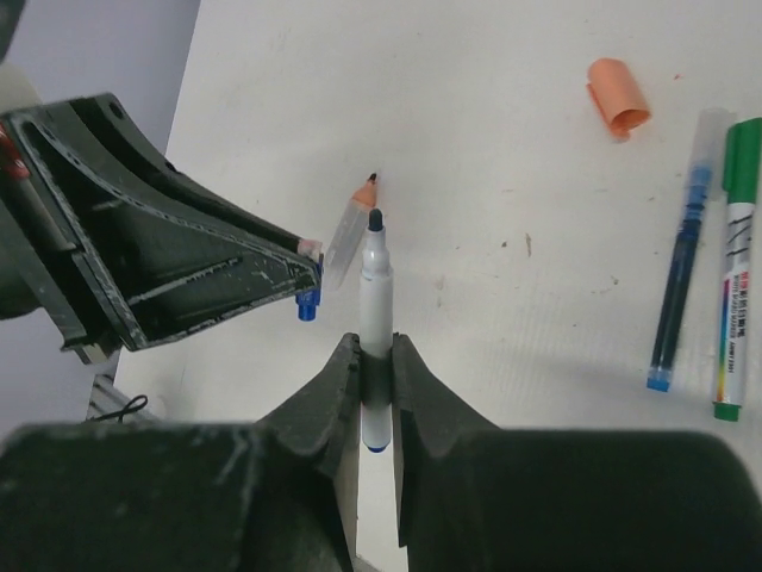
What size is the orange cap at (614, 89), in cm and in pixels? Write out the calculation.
True span ~ 4.2 cm
Edges: (599, 59), (633, 128)
Span in pixels = sqrt((633 - 599)**2 + (128 - 59)**2) = 77 px
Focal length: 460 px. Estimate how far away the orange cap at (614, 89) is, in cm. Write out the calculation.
Depth = focal length * true span / span in pixels = 460 * 4.2 / 77 = 25.1 cm
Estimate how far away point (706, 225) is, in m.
0.226
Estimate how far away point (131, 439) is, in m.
0.034
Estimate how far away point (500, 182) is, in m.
0.308
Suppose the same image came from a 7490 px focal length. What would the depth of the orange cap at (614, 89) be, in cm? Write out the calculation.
Depth = focal length * true span / span in pixels = 7490 * 4.2 / 77 = 408.5 cm
